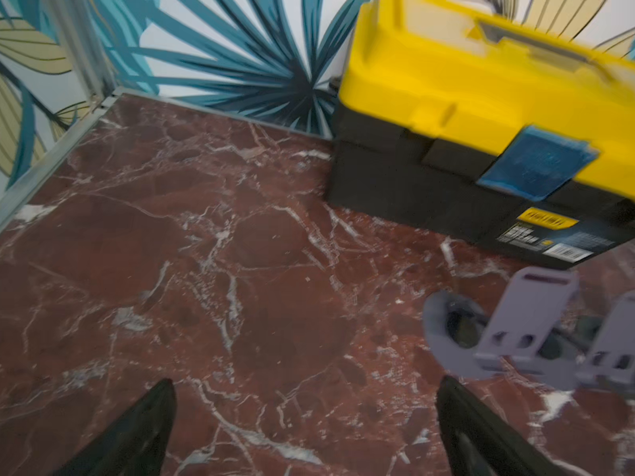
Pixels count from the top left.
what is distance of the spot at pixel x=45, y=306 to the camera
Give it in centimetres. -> ~21.1 centimetres.
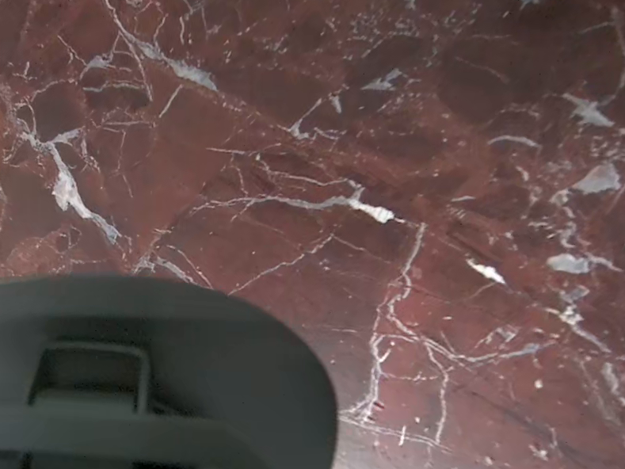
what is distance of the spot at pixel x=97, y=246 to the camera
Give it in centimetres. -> ~32.9 centimetres.
